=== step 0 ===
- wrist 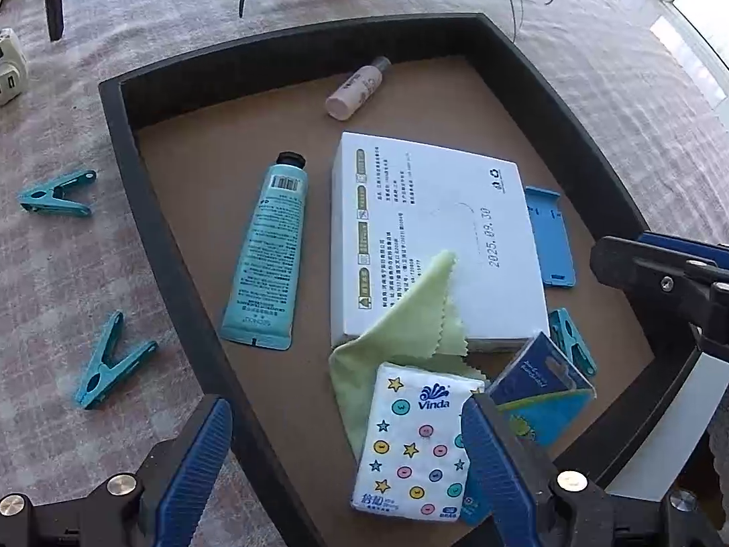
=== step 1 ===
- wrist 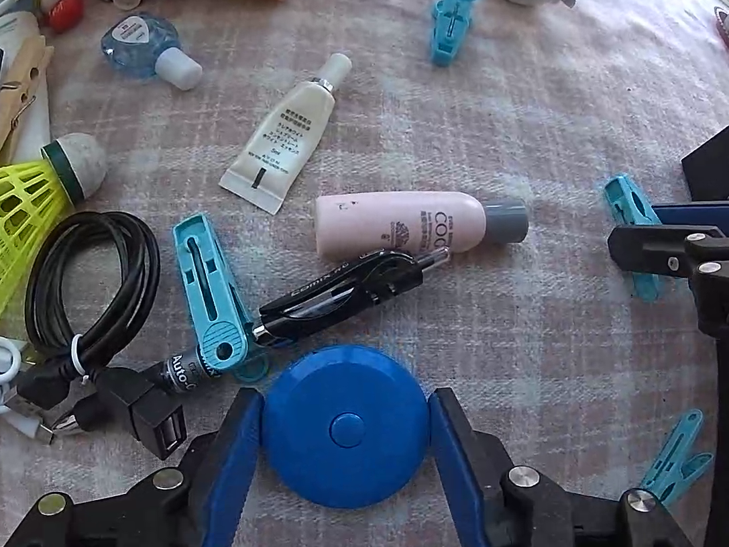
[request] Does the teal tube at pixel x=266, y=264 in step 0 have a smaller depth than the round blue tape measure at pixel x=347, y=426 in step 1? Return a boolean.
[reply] False
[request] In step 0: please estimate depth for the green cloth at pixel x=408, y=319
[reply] 19 cm
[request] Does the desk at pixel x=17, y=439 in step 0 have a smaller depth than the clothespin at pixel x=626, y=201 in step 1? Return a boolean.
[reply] False
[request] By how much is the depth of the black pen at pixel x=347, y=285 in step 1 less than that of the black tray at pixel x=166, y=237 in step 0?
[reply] 6 cm
